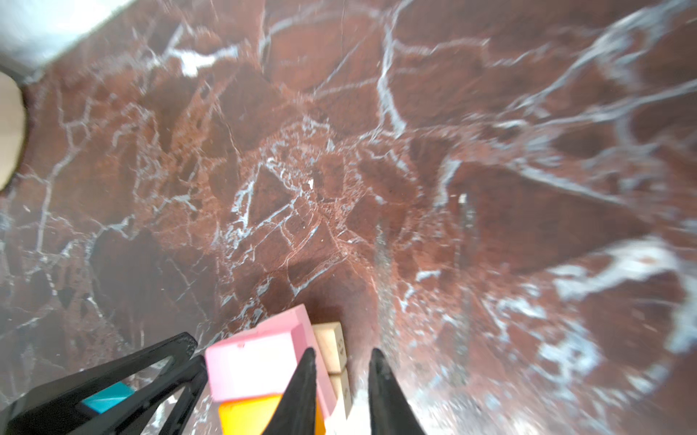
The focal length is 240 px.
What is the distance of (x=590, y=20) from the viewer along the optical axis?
5.39 inches

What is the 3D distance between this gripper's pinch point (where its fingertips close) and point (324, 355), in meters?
0.07

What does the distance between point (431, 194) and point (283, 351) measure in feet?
0.40

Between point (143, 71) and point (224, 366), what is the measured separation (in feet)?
0.91

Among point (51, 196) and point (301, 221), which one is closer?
point (301, 221)

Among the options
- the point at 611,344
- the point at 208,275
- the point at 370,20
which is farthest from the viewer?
the point at 208,275

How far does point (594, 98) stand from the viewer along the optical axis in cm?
13.4

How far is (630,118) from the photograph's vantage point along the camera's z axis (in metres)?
0.13

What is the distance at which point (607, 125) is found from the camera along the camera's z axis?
132 mm

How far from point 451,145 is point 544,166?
0.05 metres

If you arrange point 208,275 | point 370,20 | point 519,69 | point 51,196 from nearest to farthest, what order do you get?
point 519,69 < point 370,20 < point 208,275 < point 51,196

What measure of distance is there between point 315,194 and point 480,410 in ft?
0.53

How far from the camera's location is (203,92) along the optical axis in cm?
22.1

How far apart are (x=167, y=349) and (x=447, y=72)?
253 mm

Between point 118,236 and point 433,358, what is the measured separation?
301mm

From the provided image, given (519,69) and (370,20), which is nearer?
(519,69)

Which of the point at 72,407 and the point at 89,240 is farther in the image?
the point at 89,240

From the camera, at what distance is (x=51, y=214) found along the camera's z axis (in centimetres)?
28.3

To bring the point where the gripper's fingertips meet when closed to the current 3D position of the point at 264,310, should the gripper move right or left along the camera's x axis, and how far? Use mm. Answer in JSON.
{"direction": "left", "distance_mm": 57}

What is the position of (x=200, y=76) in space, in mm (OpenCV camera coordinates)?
(-126, -121, 223)

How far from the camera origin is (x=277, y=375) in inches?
5.24

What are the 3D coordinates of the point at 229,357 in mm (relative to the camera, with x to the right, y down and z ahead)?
(-64, 75, 143)

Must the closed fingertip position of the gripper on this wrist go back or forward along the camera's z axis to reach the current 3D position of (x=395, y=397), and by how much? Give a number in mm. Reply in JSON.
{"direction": "back", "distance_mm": 26}

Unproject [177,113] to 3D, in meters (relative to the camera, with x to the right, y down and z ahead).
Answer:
(-0.151, -0.092, 0.229)

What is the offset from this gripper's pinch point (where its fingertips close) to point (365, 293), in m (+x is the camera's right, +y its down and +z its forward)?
(0.018, -0.003, 0.072)

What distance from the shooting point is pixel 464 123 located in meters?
0.15

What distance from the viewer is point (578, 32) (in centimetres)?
13.8
